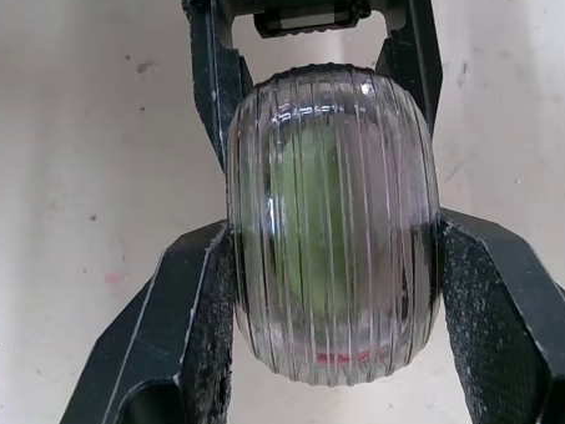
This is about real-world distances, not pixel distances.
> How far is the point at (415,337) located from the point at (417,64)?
72 mm.
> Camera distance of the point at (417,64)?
128 mm.
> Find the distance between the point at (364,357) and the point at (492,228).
33 mm.
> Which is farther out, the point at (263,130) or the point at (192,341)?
The point at (263,130).
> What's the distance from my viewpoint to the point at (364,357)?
93 mm.
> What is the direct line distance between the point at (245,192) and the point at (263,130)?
13 mm.
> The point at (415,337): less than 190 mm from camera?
Yes.
